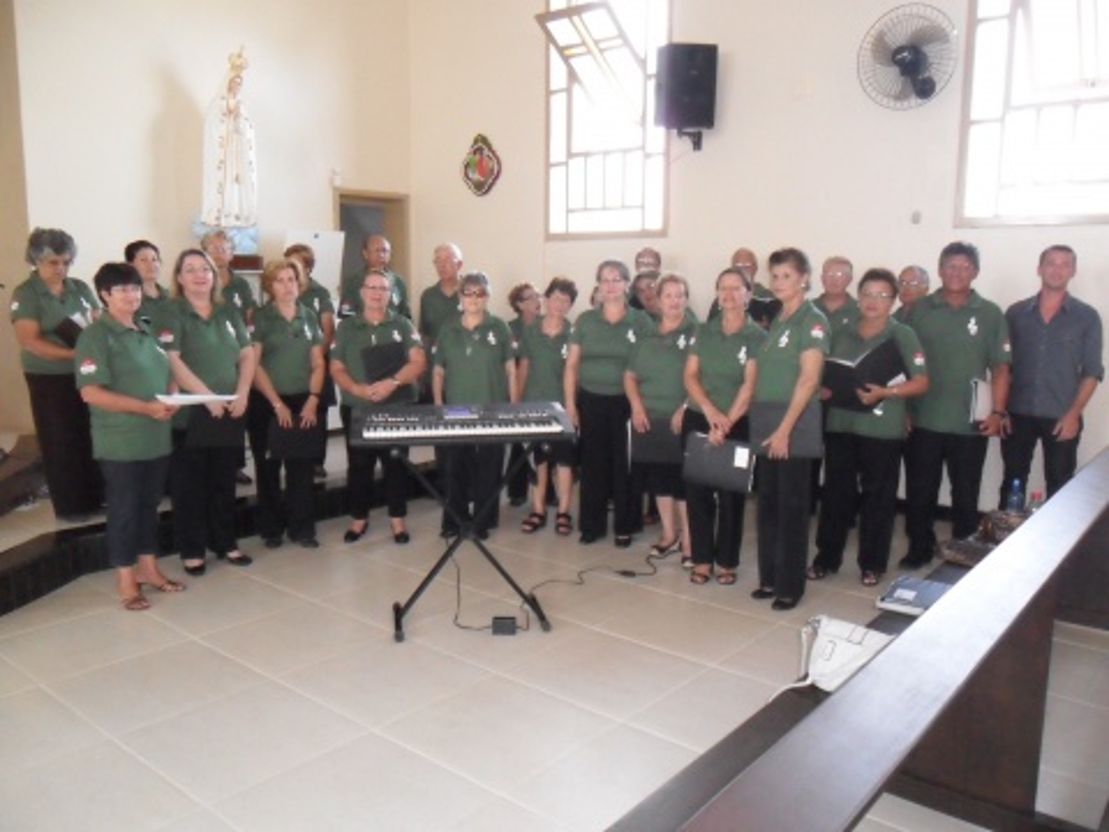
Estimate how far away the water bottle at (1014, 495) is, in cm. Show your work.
Endpoints: (1017, 478), (1014, 513)
True size ~ 17.6 cm
Size in the image = sqrt((1017 - 1014)**2 + (513 - 478)**2) = 35 px
Focal length ~ 870 px
Distance from the camera = focal length * true size / size in the image = 870 * 17.6 / 35 = 437.5 cm
